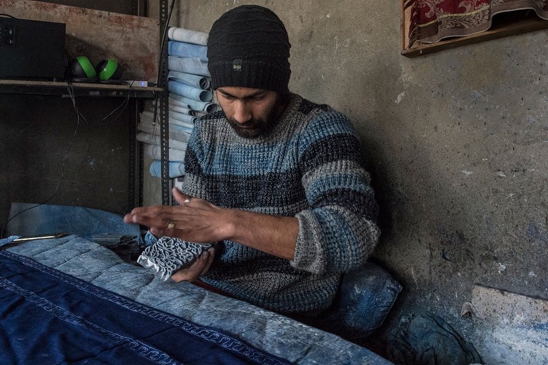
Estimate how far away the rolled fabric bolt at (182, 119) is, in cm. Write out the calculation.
Edge pixels: (168, 113), (196, 120)
Actual size ≈ 19.7 cm
Size in pixels = √((196 - 168)² + (120 - 113)²) = 29 px
Focal length ≈ 470 px
Distance = focal length × actual size / size in pixels = 470 × 19.7 / 29 = 319.3 cm
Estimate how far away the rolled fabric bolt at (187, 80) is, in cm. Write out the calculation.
Edge pixels: (167, 74), (210, 84)
Actual size ≈ 28.4 cm
Size in pixels = √((210 - 167)² + (84 - 74)²) = 44 px
Distance = focal length × actual size / size in pixels = 470 × 28.4 / 44 = 303.4 cm
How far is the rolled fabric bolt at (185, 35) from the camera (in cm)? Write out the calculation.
Edge pixels: (167, 32), (207, 39)
Actual size ≈ 26.4 cm
Size in pixels = √((207 - 167)² + (39 - 32)²) = 41 px
Distance = focal length × actual size / size in pixels = 470 × 26.4 / 41 = 302.6 cm
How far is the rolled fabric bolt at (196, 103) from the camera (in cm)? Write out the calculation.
Edge pixels: (169, 97), (218, 108)
Actual size ≈ 32.9 cm
Size in pixels = √((218 - 169)² + (108 - 97)²) = 50 px
Distance = focal length × actual size / size in pixels = 470 × 32.9 / 50 = 309.3 cm
